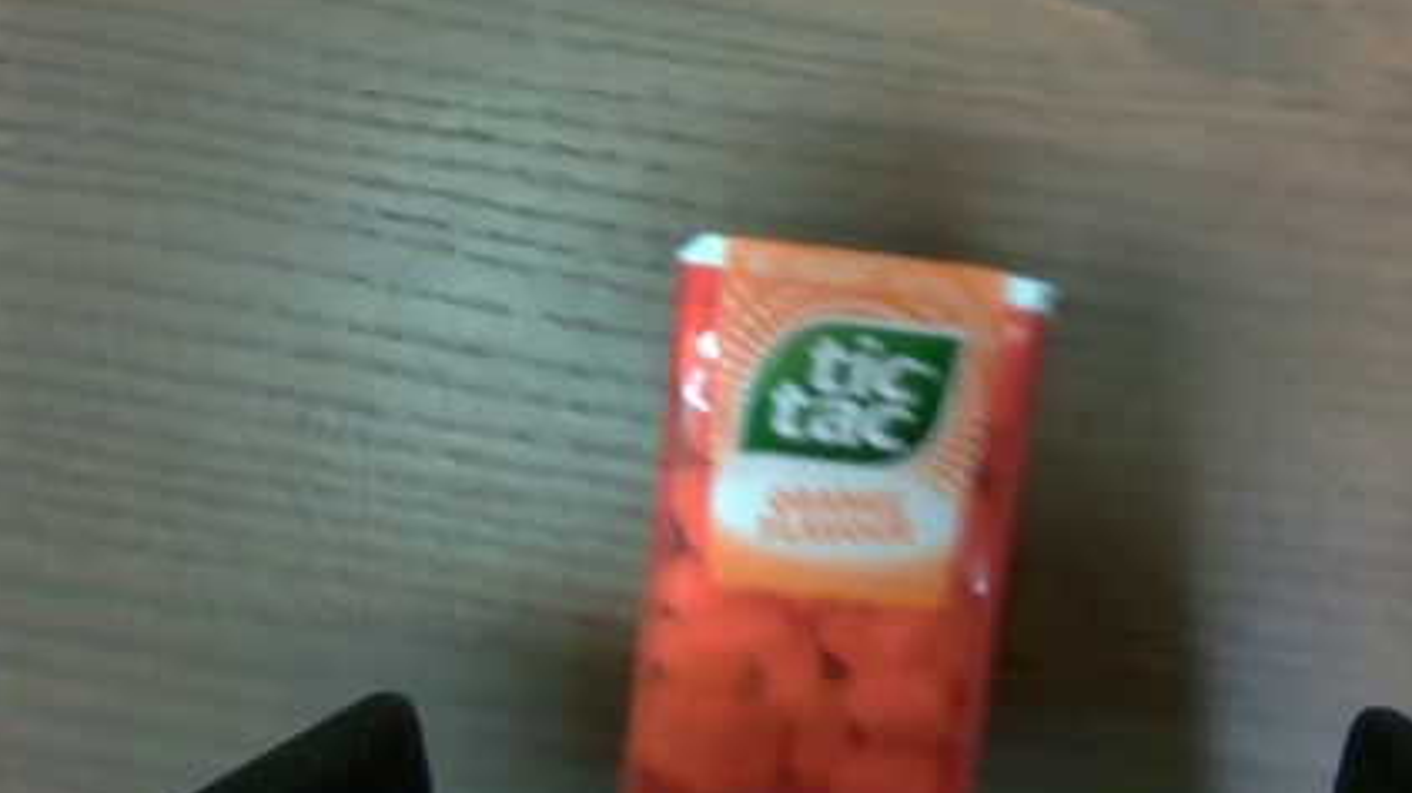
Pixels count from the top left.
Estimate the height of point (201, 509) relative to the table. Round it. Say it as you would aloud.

Zero centimetres

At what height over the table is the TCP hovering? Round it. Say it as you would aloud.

Three centimetres

